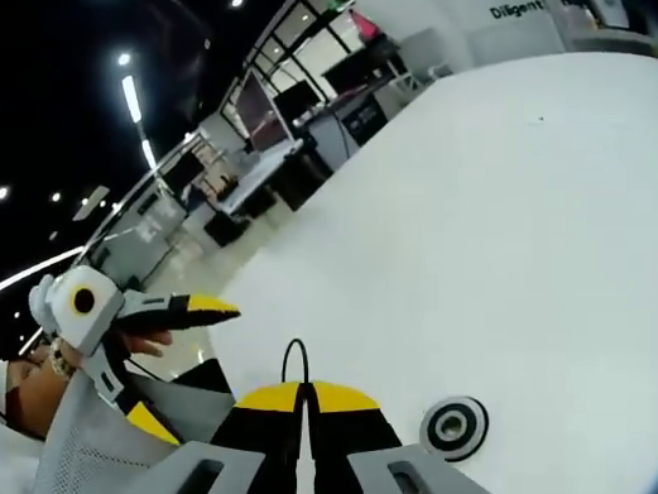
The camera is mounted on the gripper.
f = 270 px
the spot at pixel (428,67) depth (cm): 175.4
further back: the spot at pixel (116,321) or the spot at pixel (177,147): spot at pixel (177,147)
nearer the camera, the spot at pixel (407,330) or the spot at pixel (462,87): spot at pixel (407,330)
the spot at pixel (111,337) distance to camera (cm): 18.3
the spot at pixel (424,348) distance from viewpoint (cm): 19.7
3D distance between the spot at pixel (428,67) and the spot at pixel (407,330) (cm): 232.9
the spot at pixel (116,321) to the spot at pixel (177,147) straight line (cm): 562.4
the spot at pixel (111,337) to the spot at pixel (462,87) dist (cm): 95.0
